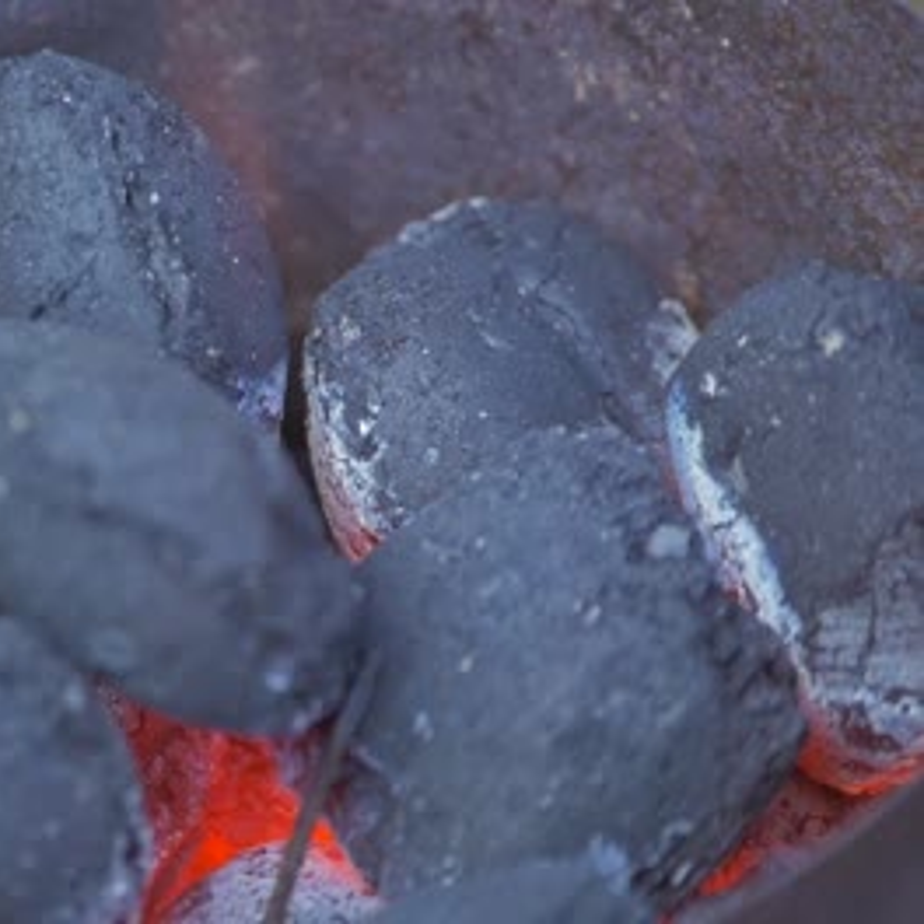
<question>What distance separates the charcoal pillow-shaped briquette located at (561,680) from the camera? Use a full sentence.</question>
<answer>The estimated depth of the charcoal pillow-shaped briquette located at (561,680) from the camera is 376 mm.</answer>
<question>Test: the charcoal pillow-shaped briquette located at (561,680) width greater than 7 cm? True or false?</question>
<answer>False</answer>
